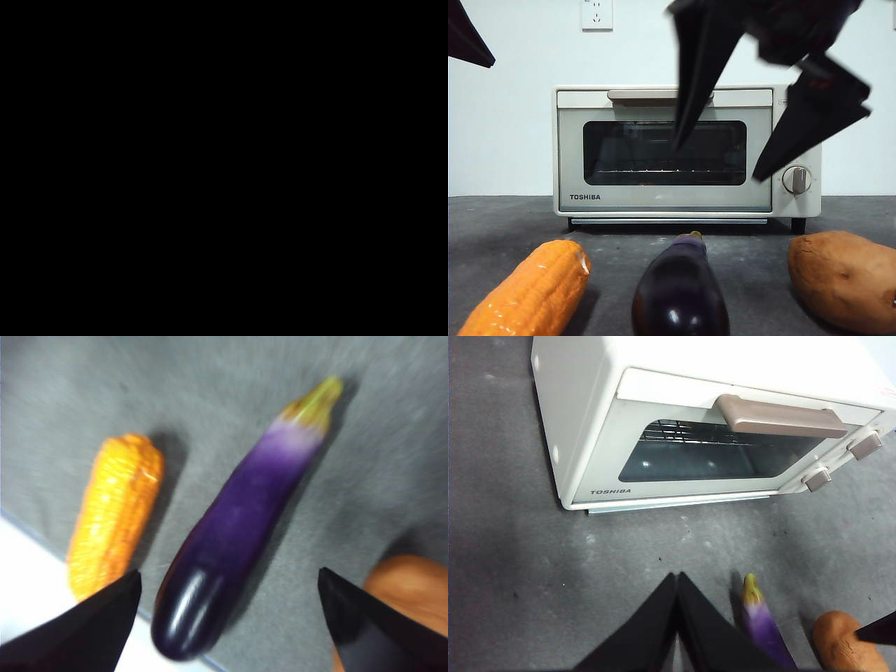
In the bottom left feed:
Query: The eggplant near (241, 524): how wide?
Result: The width across the eggplant near (241, 524) works out to 4.1 cm.
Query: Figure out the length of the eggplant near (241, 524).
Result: The estimate for the length of the eggplant near (241, 524) is 17.4 cm.
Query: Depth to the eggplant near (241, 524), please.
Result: The estimated depth of the eggplant near (241, 524) from the camera is 18.5 cm.
